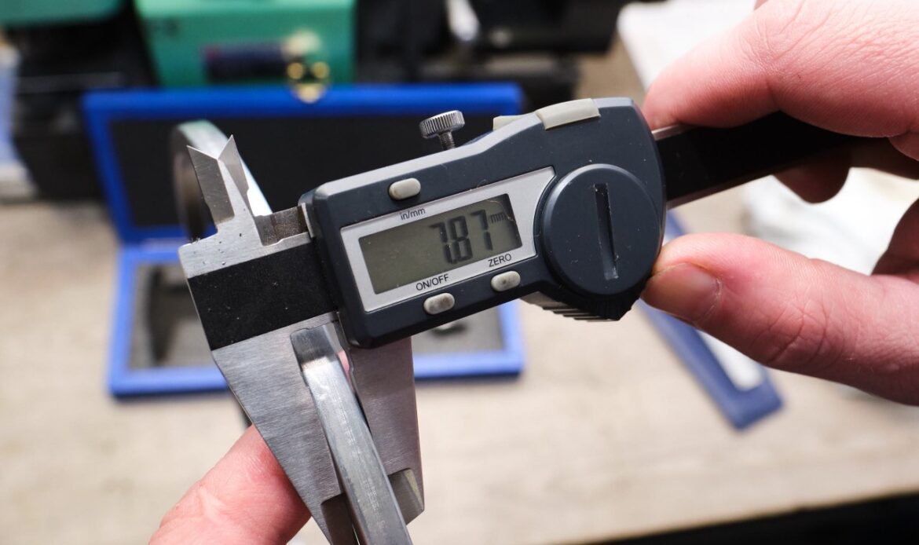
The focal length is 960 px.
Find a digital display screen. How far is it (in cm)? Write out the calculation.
Location: (439, 243)
Opposite edges: (367, 265), (513, 219)
Size in the image = √((513 - 367)² + (265 - 219)²) = 153 px
Physical size ≈ 3.2 cm
Distance = focal length × physical size / size in the image = 960 × 3.2 / 153 = 20.1 cm
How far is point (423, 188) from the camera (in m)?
0.20
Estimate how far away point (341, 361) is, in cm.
20.5
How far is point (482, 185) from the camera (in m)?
0.20
